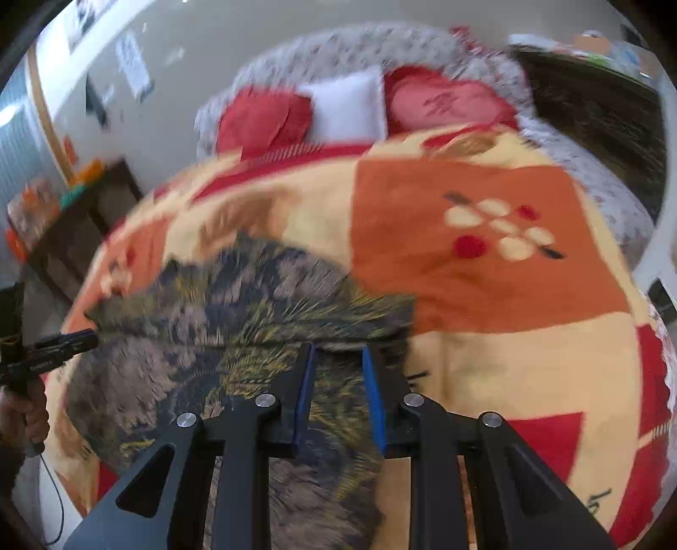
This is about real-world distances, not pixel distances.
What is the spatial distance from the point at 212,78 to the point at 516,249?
1467 millimetres

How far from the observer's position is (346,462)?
0.131 meters

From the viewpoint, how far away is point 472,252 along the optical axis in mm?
220

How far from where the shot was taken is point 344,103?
0.632 meters

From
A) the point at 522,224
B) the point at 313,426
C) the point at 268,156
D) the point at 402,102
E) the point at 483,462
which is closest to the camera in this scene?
the point at 483,462

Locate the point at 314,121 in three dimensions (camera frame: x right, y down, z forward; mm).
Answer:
(-70, -465, 637)

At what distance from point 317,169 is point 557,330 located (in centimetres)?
32.7

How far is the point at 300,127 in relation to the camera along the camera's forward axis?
2.030 ft

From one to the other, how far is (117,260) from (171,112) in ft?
4.066

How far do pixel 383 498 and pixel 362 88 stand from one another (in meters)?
0.893

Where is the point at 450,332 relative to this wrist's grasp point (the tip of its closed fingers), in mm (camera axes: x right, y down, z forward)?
(98, 6, 85)

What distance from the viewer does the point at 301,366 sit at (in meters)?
0.094

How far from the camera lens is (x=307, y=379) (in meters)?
0.089

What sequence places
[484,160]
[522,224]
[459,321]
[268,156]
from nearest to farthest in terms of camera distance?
[459,321], [522,224], [484,160], [268,156]

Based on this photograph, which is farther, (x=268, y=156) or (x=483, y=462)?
(x=268, y=156)

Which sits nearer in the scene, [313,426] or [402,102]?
[313,426]

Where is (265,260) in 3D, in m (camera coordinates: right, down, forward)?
(-0.072, -0.024, 0.251)

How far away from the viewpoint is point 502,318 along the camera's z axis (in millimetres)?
201

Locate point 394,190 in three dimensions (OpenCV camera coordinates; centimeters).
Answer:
(6.2, -10.6, 27.6)

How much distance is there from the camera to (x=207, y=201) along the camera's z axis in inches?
14.33

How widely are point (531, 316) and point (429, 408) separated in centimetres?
18.6

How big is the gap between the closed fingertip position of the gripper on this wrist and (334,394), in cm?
6.0

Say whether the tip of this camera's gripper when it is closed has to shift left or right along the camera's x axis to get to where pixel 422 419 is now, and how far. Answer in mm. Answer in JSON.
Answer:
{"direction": "right", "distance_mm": 23}

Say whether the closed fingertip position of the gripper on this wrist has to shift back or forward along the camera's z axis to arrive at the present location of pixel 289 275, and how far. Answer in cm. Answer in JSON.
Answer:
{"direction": "forward", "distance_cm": 9.9}

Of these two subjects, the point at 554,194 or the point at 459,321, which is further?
the point at 554,194

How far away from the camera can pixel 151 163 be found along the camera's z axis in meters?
1.289
